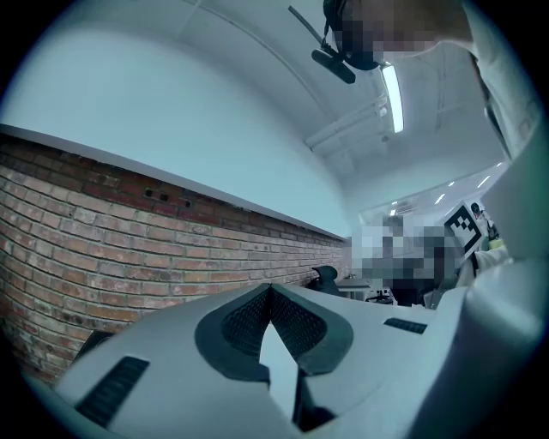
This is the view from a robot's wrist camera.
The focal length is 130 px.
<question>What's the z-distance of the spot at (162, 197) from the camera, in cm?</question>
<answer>Somewhere near 51.1 cm.</answer>
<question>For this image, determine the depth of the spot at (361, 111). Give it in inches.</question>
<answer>The camera is 51.1 in from the spot at (361, 111).</answer>
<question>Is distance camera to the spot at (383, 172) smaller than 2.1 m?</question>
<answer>no</answer>
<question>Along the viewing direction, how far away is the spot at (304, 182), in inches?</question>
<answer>Its depth is about 56.5 in.</answer>
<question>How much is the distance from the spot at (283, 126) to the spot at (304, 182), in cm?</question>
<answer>I'd say 82.9 cm.</answer>
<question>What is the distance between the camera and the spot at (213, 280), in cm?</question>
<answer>Close to 59.5 cm.</answer>
